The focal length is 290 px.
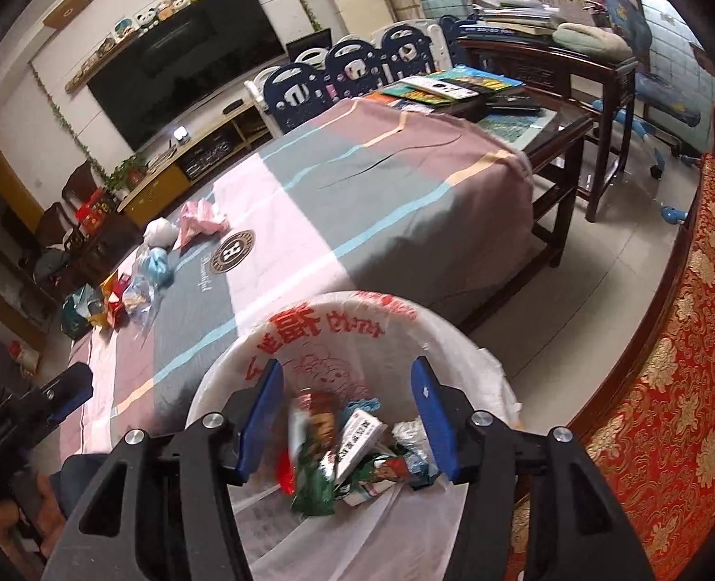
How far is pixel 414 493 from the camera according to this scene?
0.29 m

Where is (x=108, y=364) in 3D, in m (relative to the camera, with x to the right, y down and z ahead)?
(-0.441, 0.131, 0.356)

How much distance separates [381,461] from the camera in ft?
0.90

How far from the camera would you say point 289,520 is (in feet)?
0.79

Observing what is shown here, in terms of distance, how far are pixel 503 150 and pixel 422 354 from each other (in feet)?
0.93

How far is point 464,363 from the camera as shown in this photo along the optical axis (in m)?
0.18

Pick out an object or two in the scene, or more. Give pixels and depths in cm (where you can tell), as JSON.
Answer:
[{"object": "blue bag", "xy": [155, 264], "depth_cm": 39.4}, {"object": "pink wrapper", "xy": [199, 218], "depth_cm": 40.3}, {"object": "red patterned chair", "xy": [657, 385]}, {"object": "dark wooden side table", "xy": [564, 142], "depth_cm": 32.4}, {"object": "white box", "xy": [358, 436], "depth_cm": 28.7}, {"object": "printed plastic bag", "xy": [335, 315], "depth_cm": 26.2}]

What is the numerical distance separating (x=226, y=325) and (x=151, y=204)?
7.746ft

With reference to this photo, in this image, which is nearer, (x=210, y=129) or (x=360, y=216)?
(x=360, y=216)

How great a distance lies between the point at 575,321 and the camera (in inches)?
22.37

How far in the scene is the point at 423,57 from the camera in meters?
1.35

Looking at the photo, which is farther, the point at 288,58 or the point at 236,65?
the point at 288,58

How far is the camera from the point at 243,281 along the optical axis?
33.4 centimetres

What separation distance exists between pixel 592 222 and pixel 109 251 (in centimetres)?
357.8

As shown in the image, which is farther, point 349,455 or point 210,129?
point 210,129

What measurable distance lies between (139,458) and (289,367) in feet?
0.81

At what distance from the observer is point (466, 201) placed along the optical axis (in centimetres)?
29.7

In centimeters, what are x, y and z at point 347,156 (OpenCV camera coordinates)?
(-1.6, -21.9, 43.4)
